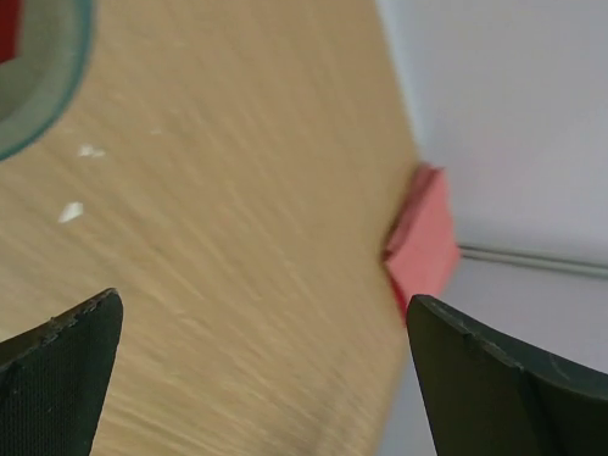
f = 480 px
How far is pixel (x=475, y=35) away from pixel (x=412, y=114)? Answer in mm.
About 156 millimetres.
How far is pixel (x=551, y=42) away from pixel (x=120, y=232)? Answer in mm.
About 586 millimetres.
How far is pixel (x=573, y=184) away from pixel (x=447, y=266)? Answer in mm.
About 257 millimetres.
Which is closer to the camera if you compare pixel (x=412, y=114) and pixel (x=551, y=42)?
Pixel (x=551, y=42).
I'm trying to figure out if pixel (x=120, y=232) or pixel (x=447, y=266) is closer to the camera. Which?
Pixel (x=120, y=232).
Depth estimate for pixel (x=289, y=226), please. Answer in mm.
About 519 millimetres.
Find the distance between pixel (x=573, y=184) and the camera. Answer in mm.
About 816 millimetres.
